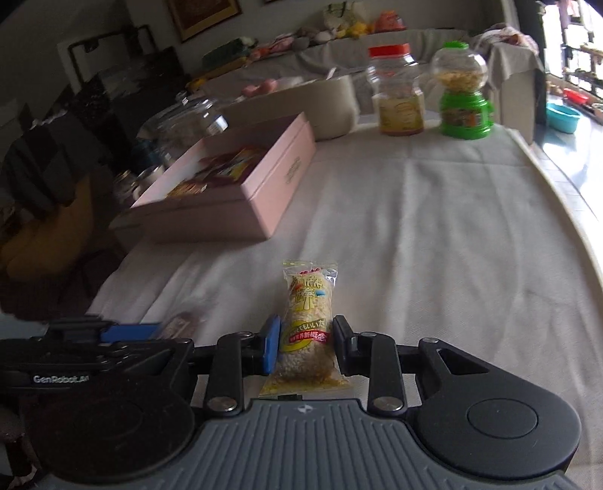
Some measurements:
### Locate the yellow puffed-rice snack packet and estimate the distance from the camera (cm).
x=308, y=320, 12.8 centimetres

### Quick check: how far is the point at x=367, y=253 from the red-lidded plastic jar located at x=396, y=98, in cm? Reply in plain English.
The point at x=367, y=253 and the red-lidded plastic jar located at x=396, y=98 are 28.2 centimetres apart.

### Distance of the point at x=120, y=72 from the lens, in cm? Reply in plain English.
The range from the camera to the point at x=120, y=72 is 155.5 centimetres.

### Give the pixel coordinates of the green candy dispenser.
x=462, y=94

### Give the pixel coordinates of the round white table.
I don't see a round white table.

